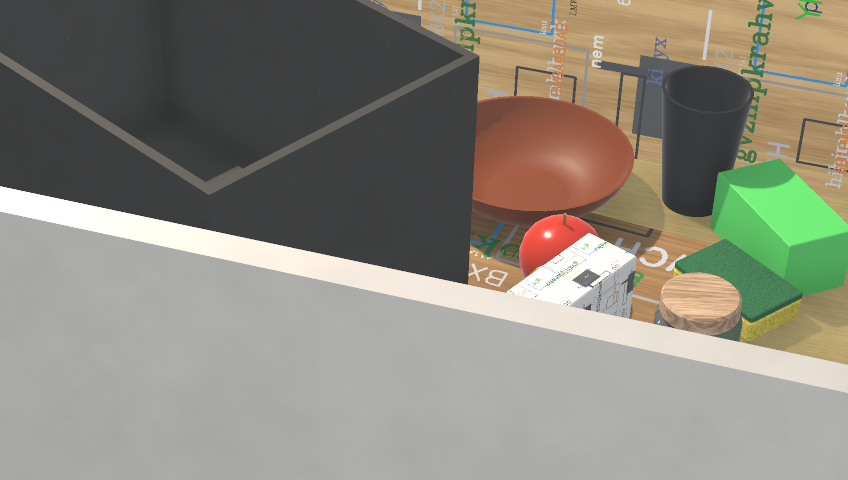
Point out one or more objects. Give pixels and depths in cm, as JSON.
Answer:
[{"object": "sponge", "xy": [754, 285], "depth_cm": 144.3}, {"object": "bowl", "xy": [545, 159], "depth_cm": 161.5}]

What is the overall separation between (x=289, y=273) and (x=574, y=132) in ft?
2.515

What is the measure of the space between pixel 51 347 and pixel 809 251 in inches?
27.57

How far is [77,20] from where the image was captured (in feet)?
5.052

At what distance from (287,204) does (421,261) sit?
0.182 meters

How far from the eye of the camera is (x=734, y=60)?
6.318 ft

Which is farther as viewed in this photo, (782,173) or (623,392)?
(782,173)

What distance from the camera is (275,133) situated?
1556mm

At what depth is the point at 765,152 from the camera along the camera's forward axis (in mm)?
1978

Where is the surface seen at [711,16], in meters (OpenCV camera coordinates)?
(0.301, -0.234, 1.905)

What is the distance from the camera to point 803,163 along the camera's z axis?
197.1 cm

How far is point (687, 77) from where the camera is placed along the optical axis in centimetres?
154.7

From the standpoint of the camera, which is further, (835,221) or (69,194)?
(835,221)

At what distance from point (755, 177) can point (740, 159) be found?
48.8 cm

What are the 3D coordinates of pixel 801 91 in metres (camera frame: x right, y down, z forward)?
(0.399, -0.157, 1.922)

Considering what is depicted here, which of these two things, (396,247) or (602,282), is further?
(396,247)

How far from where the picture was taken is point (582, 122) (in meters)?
1.612

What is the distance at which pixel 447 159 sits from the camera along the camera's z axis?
53.82 inches
